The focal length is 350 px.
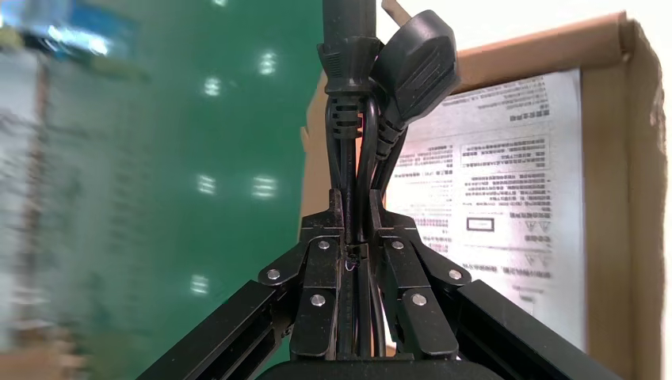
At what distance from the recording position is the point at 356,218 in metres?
0.15

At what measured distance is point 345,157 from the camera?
14.8 cm

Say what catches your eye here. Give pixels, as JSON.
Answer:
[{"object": "cable", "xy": [346, 135]}]

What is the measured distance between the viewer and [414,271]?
0.347 feet

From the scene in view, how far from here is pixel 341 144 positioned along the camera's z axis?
14.7 centimetres

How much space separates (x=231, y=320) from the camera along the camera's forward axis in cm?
8.9

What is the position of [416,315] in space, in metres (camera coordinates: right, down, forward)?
(0.020, 0.031, 0.088)

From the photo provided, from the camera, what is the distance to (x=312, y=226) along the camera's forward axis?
136 millimetres

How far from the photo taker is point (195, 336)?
8.4cm

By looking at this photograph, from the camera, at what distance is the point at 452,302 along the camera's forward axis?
0.336 ft
